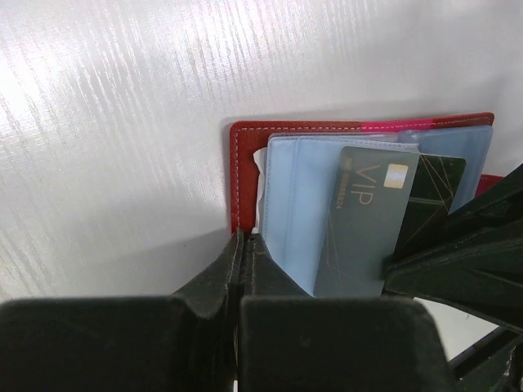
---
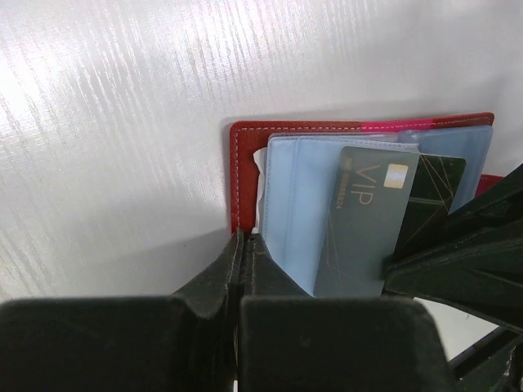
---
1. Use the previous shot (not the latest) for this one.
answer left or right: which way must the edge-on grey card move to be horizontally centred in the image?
Left.
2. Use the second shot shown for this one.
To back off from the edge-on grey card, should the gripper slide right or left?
Left.
